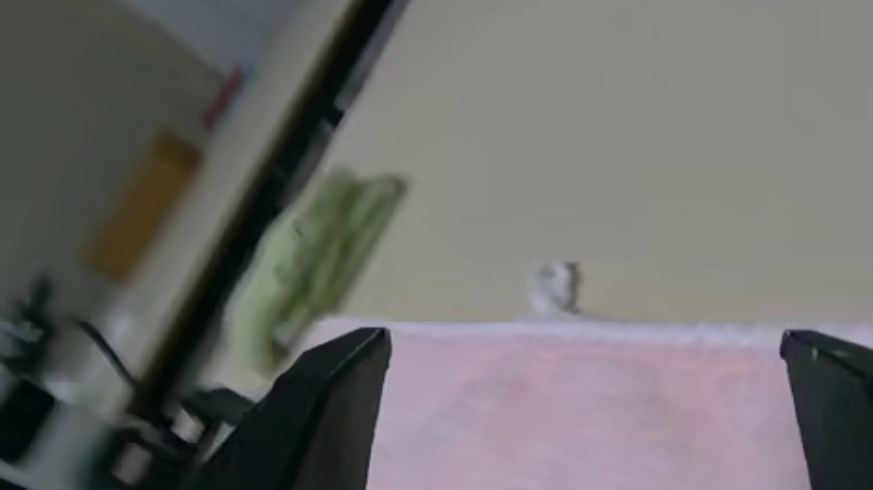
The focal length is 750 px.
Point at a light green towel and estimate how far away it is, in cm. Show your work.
Position in the image: (311, 254)
Edges: (244, 366), (357, 178)
Apparent span = √((357 − 244)² + (366 − 178)²) = 219 px
Actual span ≈ 16.6 cm
Depth = focal length × actual span ÷ apparent span = 750 × 16.6 ÷ 219 = 56.8 cm
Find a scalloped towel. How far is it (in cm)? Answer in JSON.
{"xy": [572, 470], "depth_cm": 26.7}
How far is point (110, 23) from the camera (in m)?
2.298
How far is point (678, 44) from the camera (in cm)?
38.4
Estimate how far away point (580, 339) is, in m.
0.298
